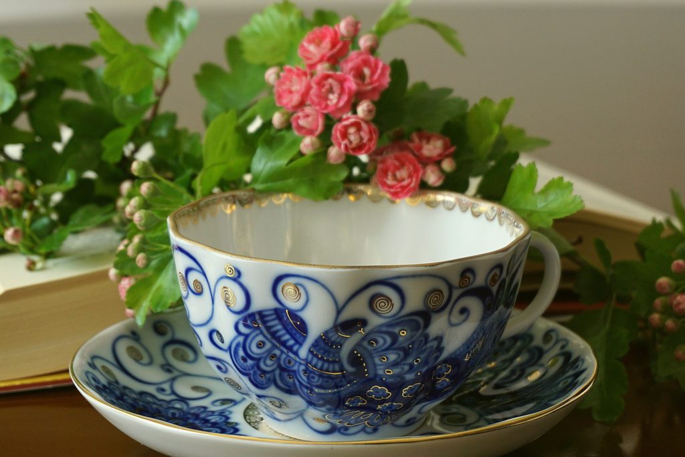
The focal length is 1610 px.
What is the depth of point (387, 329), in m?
0.444
